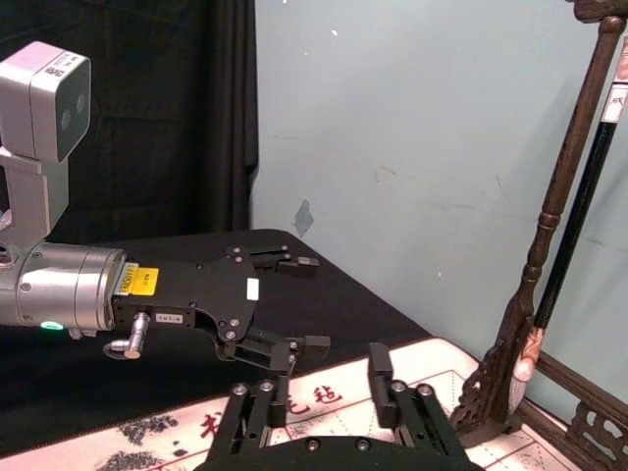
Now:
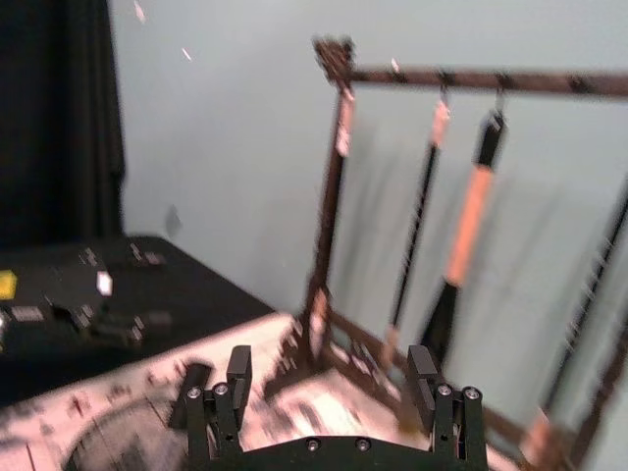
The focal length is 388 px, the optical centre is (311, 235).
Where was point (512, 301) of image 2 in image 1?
out of view
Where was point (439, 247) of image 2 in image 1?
out of view
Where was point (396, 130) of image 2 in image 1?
out of view
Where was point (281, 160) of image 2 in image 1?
[454, 148]
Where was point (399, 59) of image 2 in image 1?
out of view
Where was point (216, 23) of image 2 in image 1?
out of view
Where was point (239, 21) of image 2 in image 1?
out of view
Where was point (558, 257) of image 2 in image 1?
out of view
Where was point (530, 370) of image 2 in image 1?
out of view
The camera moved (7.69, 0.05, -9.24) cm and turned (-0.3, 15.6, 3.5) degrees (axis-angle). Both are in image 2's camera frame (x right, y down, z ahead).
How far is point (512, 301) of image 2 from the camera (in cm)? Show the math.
In image 1: out of view, so can't triangulate
Depth by eye ≈ 37.9 cm
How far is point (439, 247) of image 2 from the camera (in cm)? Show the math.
In image 1: out of view, so can't triangulate
Depth by eye ≈ 43.3 cm
